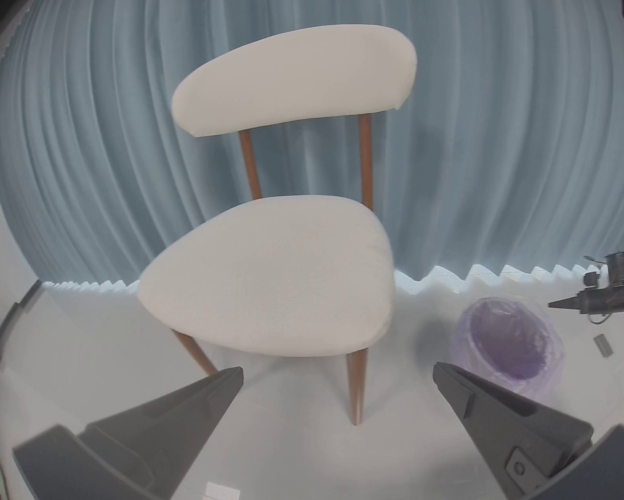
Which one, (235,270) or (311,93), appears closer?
(235,270)

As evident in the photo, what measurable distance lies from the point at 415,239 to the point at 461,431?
61.6 centimetres

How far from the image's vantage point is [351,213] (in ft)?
1.236

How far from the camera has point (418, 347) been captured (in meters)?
0.550

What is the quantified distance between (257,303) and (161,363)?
2.295ft

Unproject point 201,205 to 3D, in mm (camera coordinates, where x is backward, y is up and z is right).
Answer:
(-628, 148, -362)

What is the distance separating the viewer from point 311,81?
0.316 meters

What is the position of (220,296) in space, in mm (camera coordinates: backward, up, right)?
(-240, -55, -114)

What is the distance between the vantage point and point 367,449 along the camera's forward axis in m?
0.343

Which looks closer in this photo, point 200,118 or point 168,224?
point 200,118

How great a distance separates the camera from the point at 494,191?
48.5 cm

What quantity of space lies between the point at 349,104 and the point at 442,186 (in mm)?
367

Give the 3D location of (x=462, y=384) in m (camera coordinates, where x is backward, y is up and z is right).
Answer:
(-0.057, -0.053, 0.059)

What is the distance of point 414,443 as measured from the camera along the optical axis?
1.072 ft

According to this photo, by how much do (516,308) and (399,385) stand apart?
1.233 feet

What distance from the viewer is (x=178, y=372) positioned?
21.98 inches

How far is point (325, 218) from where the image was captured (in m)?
0.366

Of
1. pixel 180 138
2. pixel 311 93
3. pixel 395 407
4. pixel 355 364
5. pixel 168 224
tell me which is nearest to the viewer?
pixel 355 364

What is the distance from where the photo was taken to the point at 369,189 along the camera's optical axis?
48.9cm

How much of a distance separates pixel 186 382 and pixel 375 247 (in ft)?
2.356

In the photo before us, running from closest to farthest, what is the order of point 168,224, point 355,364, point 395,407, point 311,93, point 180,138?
1. point 355,364
2. point 311,93
3. point 395,407
4. point 180,138
5. point 168,224

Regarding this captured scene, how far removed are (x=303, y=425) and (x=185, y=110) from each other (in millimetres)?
808

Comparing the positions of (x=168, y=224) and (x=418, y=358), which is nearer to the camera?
(x=418, y=358)
